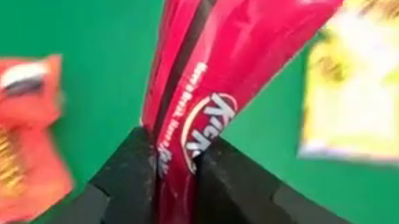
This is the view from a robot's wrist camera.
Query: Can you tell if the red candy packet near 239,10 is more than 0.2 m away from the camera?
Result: no
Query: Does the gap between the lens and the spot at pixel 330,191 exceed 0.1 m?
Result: yes
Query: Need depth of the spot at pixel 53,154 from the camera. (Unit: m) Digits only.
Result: 0.263
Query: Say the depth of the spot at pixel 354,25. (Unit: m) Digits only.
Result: 0.317
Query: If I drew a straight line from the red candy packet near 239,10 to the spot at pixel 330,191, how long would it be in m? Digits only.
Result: 0.234
